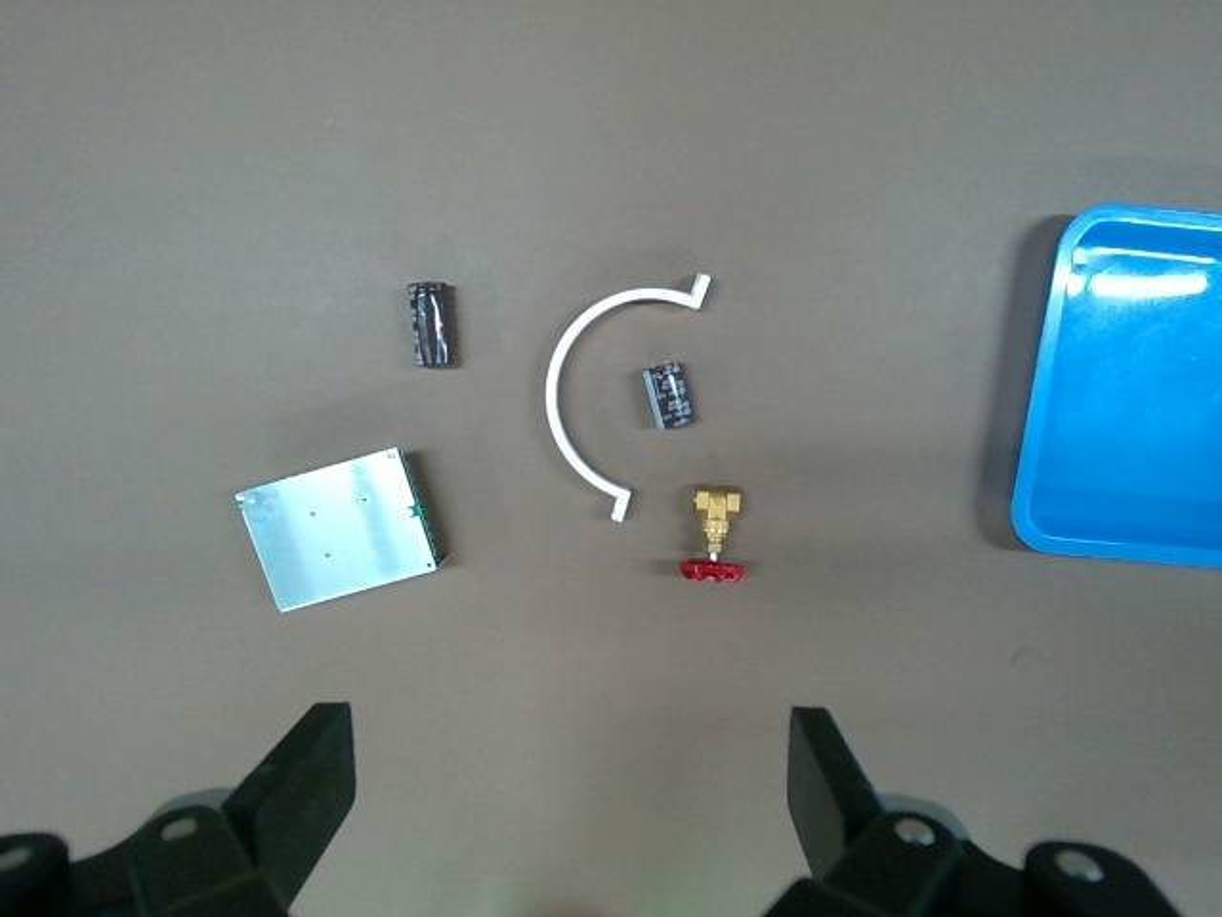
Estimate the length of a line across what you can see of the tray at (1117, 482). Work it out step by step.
Actual size: about 26.5 cm
Opposite edges: (1116, 205), (1116, 556)
Apparent size = 556 - 205 = 351 px
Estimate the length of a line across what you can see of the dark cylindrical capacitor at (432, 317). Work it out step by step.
Actual size: about 6.2 cm
Opposite edges: (429, 283), (437, 367)
Apparent size = sqrt((437 - 429)^2 + (367 - 283)^2) = 84 px
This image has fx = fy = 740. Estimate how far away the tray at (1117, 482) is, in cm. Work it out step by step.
Depth = focal length * actual size / apparent size = 740 * 26.5 / 351 = 55.9 cm
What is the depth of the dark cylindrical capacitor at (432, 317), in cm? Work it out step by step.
Depth = focal length * actual size / apparent size = 740 * 6.2 / 84 = 54.6 cm
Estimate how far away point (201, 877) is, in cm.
9.1
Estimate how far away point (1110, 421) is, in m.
0.588
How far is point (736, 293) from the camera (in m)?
0.572
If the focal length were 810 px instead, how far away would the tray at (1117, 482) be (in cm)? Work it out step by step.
Depth = focal length * actual size / apparent size = 810 * 26.5 / 351 = 61.2 cm
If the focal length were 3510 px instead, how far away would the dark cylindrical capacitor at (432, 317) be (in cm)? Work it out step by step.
Depth = focal length * actual size / apparent size = 3510 * 6.2 / 84 = 259.1 cm
